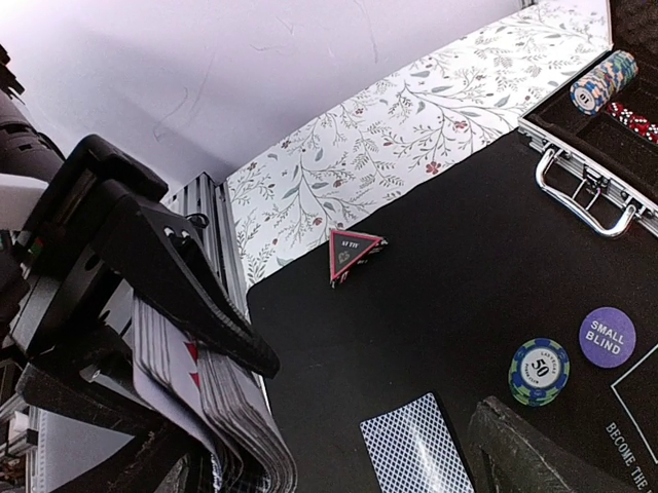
the depth at the spot at x=331, y=258? Roughly is fine.

The spot at x=331, y=258 sits 34cm from the camera.

Along the viewing direction, how far away is the spot at x=579, y=243? Roughly is fine.

The estimated depth of the spot at x=579, y=243 from the camera is 24cm.

How far into the scene is the spot at x=579, y=399, counting from the camera? Roughly is fine.

The camera sees the spot at x=579, y=399 at a depth of 18cm.

